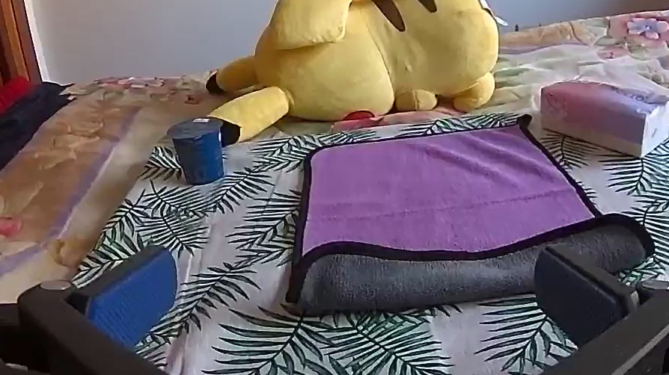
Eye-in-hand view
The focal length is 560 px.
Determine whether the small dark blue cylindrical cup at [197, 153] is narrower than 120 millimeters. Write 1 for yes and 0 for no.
1
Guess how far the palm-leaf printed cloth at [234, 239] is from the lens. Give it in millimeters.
roughly 526 millimeters
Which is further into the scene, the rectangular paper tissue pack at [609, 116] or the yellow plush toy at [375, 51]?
the yellow plush toy
